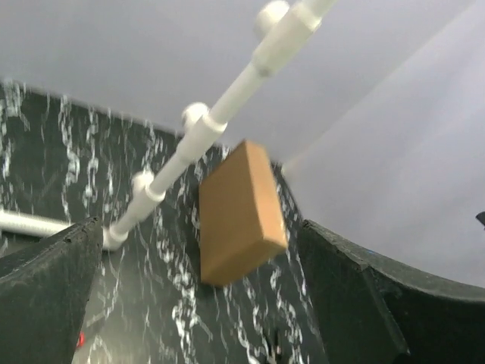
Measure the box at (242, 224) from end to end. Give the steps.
Physical span ≈ 28.3 cm
Endpoints: (239, 144), (244, 275)
Span in pixels = √((244 - 239)² + (275 - 144)²) = 131 px
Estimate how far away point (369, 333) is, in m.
0.086
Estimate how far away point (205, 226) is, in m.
0.731
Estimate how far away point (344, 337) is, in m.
0.101
